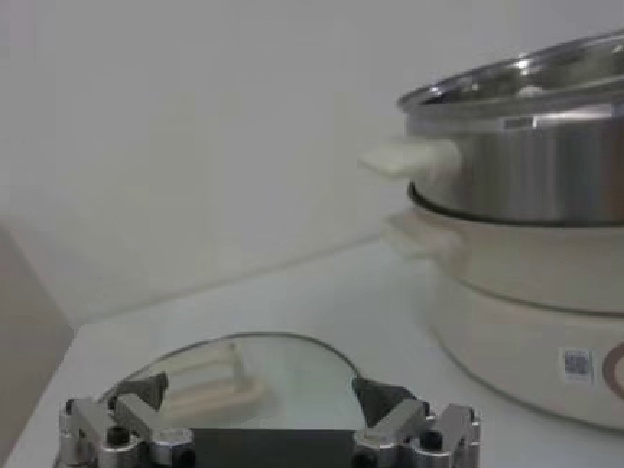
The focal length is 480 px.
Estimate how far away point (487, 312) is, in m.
0.33
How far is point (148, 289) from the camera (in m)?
0.70
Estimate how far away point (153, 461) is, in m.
0.15
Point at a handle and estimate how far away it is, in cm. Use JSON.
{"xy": [416, 158], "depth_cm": 30.9}
